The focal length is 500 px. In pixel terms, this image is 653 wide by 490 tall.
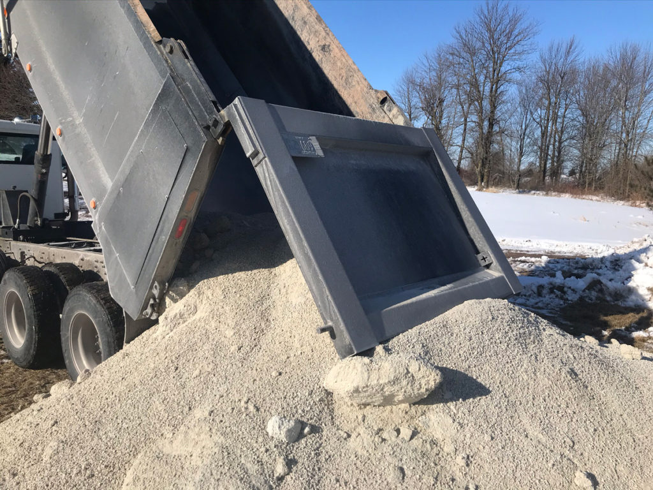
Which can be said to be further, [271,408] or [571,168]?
[571,168]

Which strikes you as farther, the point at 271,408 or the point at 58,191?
the point at 58,191

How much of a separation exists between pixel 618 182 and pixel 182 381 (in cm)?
3093

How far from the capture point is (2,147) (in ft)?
21.7

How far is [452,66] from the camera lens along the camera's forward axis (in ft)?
118

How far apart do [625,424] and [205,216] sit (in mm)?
3281

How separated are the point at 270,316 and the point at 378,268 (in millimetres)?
713

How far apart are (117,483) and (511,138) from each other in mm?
39722

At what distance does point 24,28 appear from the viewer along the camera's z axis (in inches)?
165

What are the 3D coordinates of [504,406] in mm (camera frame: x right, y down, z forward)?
(859, 776, 2422)

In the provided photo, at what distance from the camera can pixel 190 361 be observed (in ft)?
9.34

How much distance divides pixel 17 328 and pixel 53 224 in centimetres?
192

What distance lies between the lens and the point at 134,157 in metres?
3.23

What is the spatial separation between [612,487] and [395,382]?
1.00 metres

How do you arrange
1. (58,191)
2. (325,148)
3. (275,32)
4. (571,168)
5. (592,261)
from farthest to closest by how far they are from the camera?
(571,168) → (592,261) → (58,191) → (275,32) → (325,148)

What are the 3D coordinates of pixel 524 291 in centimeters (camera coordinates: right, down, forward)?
(271, 64, 688)

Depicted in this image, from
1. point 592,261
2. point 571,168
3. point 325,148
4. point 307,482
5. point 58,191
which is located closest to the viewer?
point 307,482

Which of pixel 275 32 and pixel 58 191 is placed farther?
pixel 58 191

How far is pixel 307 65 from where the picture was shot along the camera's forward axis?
4609 millimetres

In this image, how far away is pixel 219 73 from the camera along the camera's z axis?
509cm

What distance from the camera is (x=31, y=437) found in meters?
2.73

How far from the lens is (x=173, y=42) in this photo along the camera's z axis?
3.05 m

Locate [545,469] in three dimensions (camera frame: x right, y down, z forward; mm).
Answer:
(943, 965, 2164)
